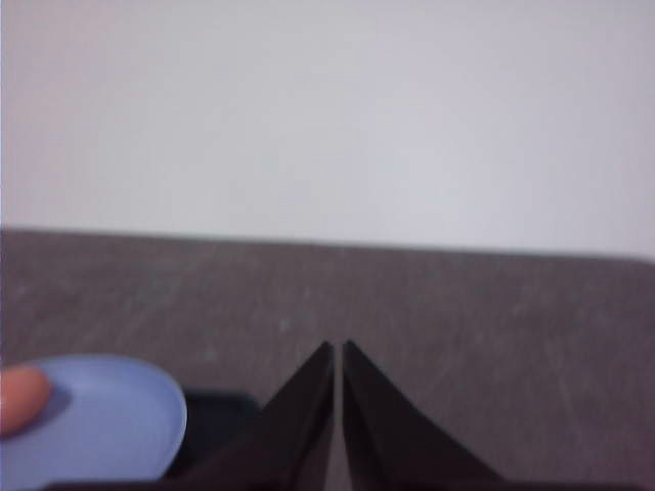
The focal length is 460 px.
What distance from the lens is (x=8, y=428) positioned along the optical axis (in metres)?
0.321

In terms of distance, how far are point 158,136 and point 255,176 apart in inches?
6.20

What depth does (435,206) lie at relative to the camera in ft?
2.377

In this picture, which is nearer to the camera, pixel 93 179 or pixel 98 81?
pixel 98 81

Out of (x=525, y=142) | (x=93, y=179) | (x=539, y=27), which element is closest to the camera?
(x=539, y=27)

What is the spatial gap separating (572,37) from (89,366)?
0.696m

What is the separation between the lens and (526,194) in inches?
28.01

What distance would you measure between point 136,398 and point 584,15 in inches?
27.58

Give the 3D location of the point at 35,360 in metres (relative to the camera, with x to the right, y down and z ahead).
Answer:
(-0.281, 0.109, 0.434)

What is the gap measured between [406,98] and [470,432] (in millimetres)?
471

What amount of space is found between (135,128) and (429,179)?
0.454 metres

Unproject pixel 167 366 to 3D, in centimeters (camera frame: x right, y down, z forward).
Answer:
(-15.7, 11.4, 43.2)

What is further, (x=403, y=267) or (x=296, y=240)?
(x=296, y=240)

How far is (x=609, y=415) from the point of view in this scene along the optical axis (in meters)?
0.390

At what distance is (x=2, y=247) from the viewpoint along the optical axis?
0.685 meters

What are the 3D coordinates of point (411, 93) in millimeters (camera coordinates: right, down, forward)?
(109, -217, 668)

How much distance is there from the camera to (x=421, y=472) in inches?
2.65

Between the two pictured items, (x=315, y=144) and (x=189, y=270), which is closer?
(x=189, y=270)

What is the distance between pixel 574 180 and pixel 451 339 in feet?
1.215

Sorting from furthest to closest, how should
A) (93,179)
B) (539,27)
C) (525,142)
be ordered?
1. (93,179)
2. (525,142)
3. (539,27)

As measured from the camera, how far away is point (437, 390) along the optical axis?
413mm

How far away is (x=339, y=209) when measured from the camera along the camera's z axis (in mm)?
735

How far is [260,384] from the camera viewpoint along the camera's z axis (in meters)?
0.412
